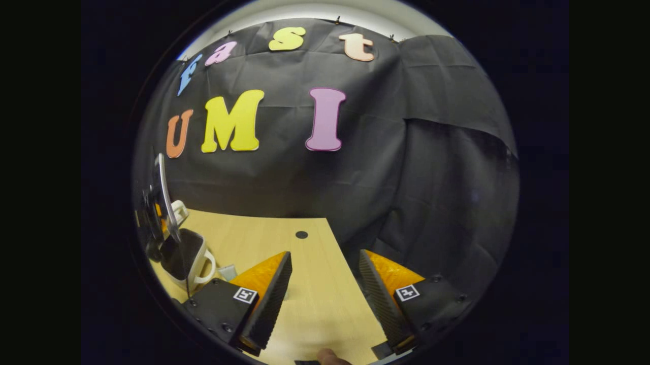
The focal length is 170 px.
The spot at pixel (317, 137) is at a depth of 66.9 cm.
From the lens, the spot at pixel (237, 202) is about 72.7 cm away.
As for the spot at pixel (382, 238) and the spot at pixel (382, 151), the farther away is the spot at pixel (382, 238).
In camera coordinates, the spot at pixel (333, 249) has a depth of 63.0 cm.
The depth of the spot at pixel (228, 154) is 62.1 cm.
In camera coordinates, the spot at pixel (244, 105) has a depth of 54.1 cm.
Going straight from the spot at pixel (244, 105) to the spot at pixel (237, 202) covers 50.3 cm.
